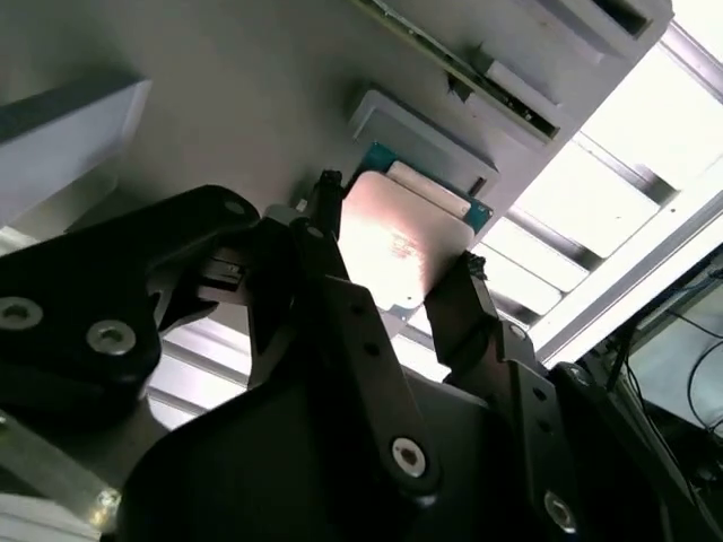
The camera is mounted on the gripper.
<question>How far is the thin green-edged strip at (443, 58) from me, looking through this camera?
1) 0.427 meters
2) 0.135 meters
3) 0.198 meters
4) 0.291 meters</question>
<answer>2) 0.135 meters</answer>
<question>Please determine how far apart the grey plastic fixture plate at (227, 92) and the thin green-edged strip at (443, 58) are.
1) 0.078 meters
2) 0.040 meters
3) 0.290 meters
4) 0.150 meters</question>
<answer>1) 0.078 meters</answer>
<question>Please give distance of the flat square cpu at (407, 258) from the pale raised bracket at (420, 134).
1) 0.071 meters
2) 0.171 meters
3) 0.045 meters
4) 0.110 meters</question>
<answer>3) 0.045 meters</answer>
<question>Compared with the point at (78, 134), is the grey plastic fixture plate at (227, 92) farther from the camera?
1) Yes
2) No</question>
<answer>1) Yes</answer>
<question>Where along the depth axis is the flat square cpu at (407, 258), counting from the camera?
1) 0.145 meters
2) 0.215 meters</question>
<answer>1) 0.145 meters</answer>
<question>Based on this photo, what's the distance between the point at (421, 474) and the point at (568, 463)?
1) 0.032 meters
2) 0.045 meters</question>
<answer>1) 0.032 meters</answer>
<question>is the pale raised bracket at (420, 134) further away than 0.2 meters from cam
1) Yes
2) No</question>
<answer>2) No</answer>
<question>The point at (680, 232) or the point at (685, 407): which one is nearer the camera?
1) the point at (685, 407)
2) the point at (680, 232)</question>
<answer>2) the point at (680, 232)</answer>
